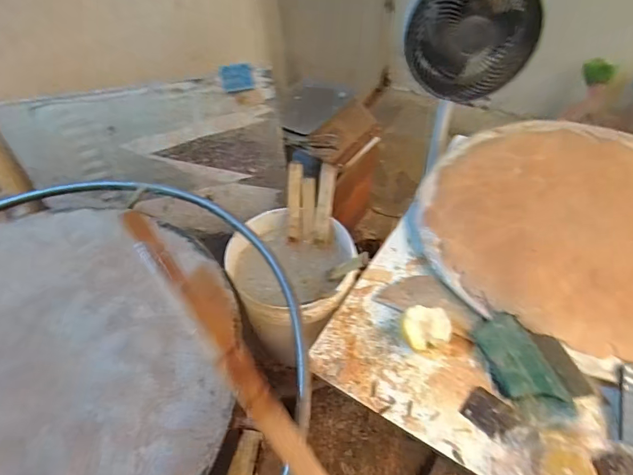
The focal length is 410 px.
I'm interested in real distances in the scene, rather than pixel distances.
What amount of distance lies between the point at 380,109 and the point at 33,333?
7.462 feet

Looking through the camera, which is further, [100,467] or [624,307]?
[624,307]

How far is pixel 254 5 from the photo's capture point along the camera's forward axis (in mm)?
1477

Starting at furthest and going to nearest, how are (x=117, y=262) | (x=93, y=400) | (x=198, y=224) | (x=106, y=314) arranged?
(x=198, y=224) > (x=117, y=262) > (x=106, y=314) > (x=93, y=400)

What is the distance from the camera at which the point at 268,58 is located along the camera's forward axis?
160.6cm

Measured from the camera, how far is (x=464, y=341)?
76.1 centimetres

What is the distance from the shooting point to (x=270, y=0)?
148.8 centimetres

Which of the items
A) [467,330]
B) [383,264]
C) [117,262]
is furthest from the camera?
[383,264]

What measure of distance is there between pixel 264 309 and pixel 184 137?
0.452 meters

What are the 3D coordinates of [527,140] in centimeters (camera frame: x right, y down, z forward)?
(53.0, -24.4, 103.3)

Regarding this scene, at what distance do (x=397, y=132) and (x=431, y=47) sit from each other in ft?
4.702

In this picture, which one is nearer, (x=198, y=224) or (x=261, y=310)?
(x=261, y=310)

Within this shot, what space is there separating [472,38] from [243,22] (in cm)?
91.1

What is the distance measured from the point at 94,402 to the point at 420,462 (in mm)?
1010

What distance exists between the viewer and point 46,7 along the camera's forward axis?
3.016 feet

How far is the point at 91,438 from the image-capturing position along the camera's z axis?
0.504 metres

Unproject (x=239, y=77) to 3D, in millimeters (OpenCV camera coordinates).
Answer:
(-170, -353, 907)

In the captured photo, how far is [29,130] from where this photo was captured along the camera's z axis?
90.5 centimetres

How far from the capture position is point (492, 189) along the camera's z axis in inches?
36.33

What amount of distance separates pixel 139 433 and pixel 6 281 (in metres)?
0.362

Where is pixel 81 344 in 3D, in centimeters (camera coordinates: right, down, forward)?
(-33.6, 15.2, 58.7)

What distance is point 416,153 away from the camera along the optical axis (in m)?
2.178

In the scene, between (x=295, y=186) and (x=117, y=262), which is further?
(x=295, y=186)
